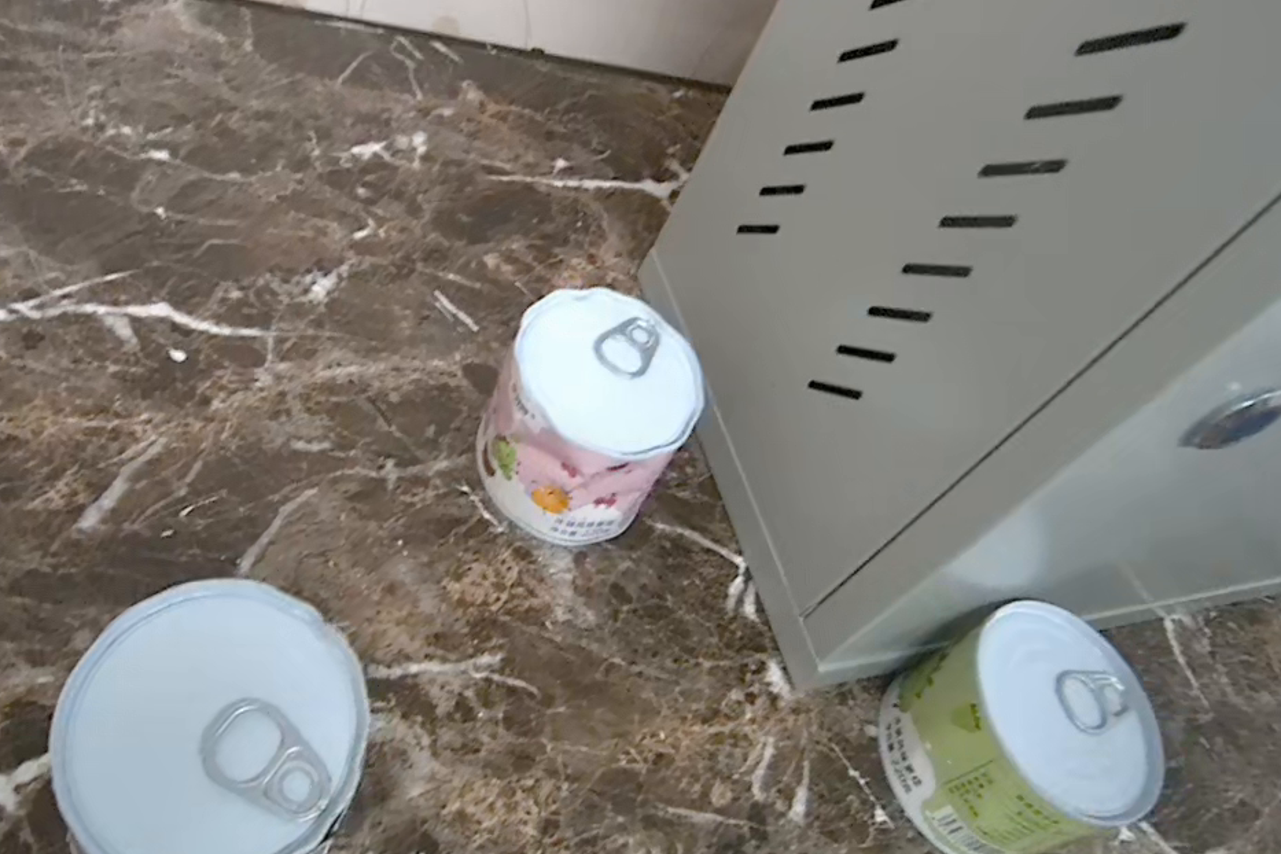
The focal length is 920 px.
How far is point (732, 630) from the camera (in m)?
0.371
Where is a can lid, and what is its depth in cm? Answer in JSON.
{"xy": [213, 717], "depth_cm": 23.4}
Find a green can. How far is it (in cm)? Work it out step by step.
Pixel: (1018, 729)
Opposite edges: (888, 775), (1142, 689)
Size in pixels = √((1142 - 888)² + (775 - 689)²) = 268 px
Physical size ≈ 9.6 cm
Distance = focal length × physical size / size in pixels = 920 × 9.6 / 268 = 33.0 cm
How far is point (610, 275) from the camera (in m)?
0.466
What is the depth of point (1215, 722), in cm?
43.1
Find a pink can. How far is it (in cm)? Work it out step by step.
Pixel: (597, 397)
Opposite edges: (539, 536), (639, 300)
Size in pixels = √((639 - 539)² + (536 - 300)²) = 256 px
Physical size ≈ 9.4 cm
Distance = focal length × physical size / size in pixels = 920 × 9.4 / 256 = 33.8 cm
